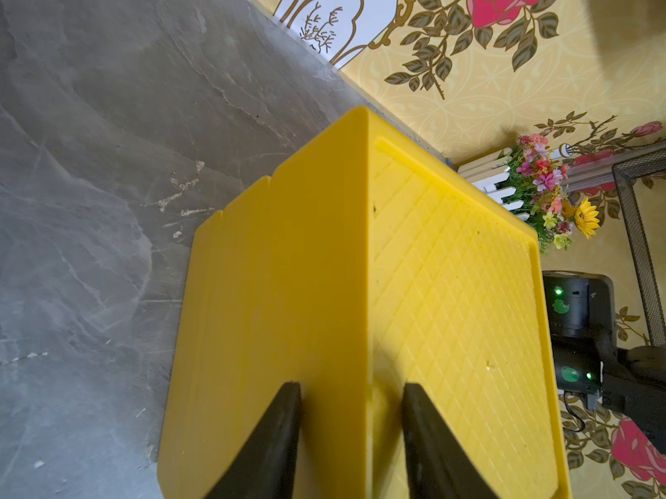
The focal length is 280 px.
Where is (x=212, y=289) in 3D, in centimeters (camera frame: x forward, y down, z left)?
(19.3, 2.5, 8.1)

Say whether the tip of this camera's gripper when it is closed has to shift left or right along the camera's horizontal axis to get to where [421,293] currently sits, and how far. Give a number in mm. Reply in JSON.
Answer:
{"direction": "right", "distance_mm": 30}

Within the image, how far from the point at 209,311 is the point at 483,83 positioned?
0.512 metres

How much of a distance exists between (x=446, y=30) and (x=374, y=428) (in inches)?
18.41

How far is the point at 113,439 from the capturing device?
21.3 cm

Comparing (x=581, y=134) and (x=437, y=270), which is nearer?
(x=437, y=270)

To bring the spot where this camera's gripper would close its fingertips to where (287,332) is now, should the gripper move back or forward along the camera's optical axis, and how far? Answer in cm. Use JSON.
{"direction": "forward", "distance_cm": 1.7}

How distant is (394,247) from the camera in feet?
0.329

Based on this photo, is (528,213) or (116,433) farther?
(528,213)

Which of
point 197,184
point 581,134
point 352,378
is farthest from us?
point 581,134

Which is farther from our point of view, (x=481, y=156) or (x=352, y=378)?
(x=481, y=156)

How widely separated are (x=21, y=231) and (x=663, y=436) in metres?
0.513

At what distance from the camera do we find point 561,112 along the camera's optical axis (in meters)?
0.481

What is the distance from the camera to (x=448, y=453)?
0.064m

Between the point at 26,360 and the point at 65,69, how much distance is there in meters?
0.201

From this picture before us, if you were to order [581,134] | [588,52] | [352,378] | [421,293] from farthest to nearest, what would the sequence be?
[581,134] → [588,52] → [421,293] → [352,378]

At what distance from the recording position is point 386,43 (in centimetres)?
40.1

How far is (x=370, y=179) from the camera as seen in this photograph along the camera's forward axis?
96mm

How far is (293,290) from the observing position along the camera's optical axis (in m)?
0.116

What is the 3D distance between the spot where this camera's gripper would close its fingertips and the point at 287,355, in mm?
28

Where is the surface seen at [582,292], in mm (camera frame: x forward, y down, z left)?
(274, 41, -256)

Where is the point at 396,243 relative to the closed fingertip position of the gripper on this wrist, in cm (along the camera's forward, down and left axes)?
(0.5, -5.0, -1.9)

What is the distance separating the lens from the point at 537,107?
474mm

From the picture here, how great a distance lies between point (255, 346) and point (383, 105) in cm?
49.0

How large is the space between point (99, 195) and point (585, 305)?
0.452 metres

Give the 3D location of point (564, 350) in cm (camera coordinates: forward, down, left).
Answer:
(28.7, 10.1, -24.7)

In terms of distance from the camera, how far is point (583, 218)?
19.19 inches
